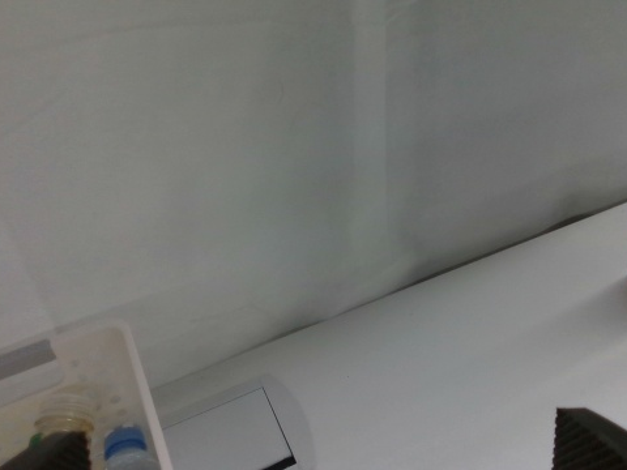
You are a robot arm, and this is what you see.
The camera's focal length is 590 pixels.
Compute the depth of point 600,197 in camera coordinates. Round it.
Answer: Approximately 73 cm.
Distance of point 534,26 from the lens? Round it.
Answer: Approximately 54 cm.
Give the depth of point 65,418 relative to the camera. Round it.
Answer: Approximately 48 cm.
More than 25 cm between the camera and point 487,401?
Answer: Yes.
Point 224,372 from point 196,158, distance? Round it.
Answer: Approximately 21 cm.
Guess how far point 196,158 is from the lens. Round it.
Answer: Approximately 47 cm.
